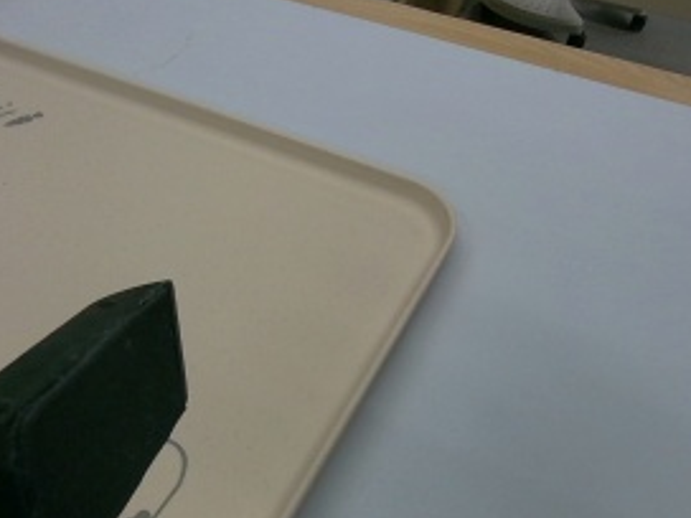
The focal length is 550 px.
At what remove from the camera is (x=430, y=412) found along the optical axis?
197mm

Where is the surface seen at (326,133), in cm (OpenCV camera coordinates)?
(-1.0, -7.2, 32.0)

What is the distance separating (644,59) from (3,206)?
1783mm

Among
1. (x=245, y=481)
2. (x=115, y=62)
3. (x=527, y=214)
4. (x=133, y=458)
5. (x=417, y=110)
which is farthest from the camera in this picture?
(x=115, y=62)

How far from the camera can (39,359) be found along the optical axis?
70 millimetres

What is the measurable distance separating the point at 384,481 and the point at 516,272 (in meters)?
0.113

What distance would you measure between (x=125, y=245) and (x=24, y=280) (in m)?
0.041

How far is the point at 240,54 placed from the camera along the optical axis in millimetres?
385

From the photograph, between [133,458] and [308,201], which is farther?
[308,201]

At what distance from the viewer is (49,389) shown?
0.063m

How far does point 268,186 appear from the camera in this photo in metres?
0.282

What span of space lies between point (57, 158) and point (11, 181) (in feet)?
0.079

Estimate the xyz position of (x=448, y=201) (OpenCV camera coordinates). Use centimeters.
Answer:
(4.9, -2.7, 25.9)

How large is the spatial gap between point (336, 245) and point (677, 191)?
18.9 centimetres

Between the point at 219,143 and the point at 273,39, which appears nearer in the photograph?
the point at 219,143

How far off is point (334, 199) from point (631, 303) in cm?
14.7

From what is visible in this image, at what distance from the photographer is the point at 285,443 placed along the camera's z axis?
189 mm

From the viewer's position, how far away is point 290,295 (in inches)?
9.18

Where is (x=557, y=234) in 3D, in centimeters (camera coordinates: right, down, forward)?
(10.4, -1.2, 26.1)

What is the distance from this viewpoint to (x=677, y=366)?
0.209 meters

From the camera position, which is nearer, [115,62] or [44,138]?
[44,138]

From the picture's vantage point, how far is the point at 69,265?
0.807 feet

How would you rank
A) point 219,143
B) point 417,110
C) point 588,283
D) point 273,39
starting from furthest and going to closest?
point 273,39 → point 417,110 → point 219,143 → point 588,283
